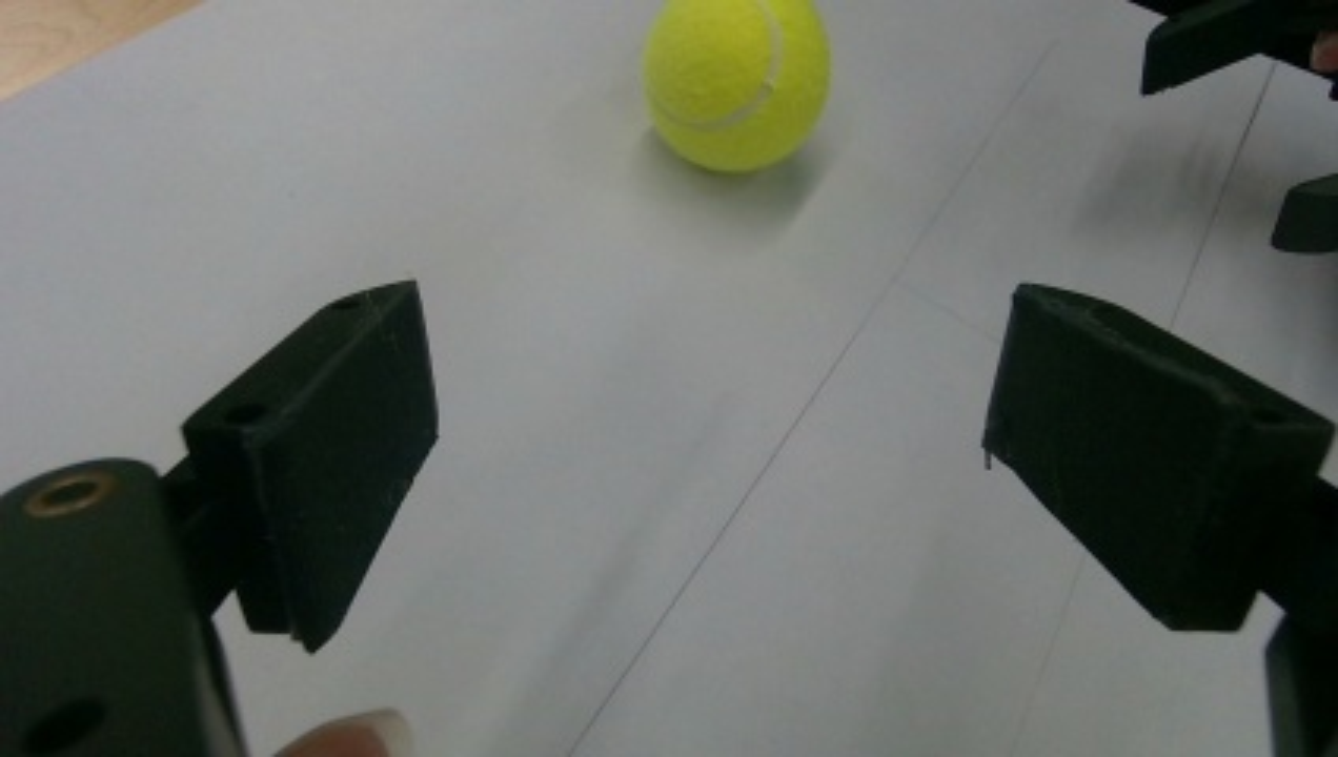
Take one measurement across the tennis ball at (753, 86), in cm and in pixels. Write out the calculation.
Physical size ≈ 6.0 cm
Opposite edges: (645, 86), (825, 86)
Size in pixels = 825 - 645 = 180 px
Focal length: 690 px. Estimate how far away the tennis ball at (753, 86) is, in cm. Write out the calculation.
Depth = focal length · physical size / size in pixels = 690 · 6.0 / 180 = 23.0 cm
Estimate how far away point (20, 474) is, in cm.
18.2
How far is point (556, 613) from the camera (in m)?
0.180
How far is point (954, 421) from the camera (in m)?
0.222
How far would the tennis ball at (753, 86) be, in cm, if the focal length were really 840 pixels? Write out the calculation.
Depth = focal length · physical size / size in pixels = 840 · 6.0 / 180 = 28.0 cm
